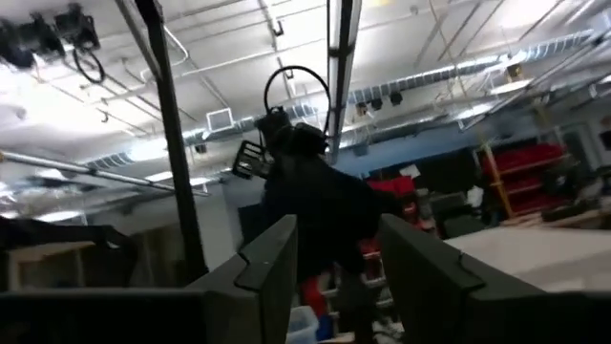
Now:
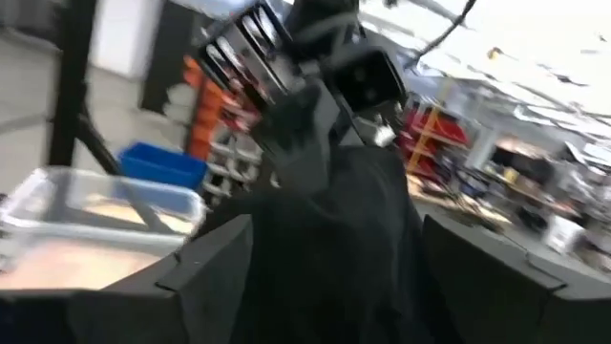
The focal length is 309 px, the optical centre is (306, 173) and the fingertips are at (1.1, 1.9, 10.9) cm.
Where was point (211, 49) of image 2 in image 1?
[238, 167]
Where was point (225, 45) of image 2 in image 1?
[242, 163]
